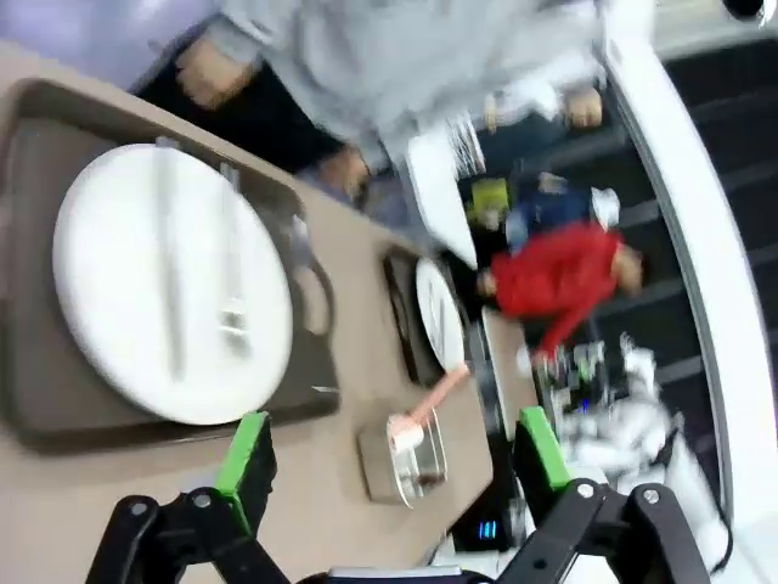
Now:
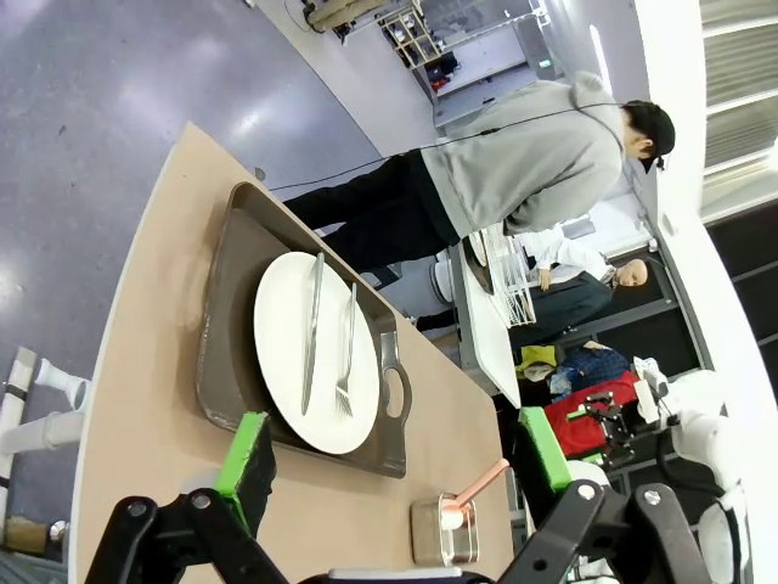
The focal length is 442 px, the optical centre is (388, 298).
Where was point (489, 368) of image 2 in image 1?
[436, 227]
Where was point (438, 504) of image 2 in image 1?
[387, 432]
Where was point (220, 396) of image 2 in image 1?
[44, 404]
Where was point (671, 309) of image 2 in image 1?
[626, 150]
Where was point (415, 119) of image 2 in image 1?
out of view
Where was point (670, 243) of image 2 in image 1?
[621, 79]
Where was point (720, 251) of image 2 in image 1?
[675, 89]
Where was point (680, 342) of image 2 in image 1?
[637, 179]
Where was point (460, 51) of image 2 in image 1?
out of view
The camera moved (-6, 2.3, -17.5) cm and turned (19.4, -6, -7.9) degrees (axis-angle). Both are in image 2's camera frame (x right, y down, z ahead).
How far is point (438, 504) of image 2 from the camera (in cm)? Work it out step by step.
In image 1: (387, 432)
Lens distortion: too large to triangulate
Depth ≈ 62.1 cm
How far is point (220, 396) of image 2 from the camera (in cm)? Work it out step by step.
In image 1: (44, 404)
Lens distortion: too large to triangulate
Depth ≈ 39.3 cm
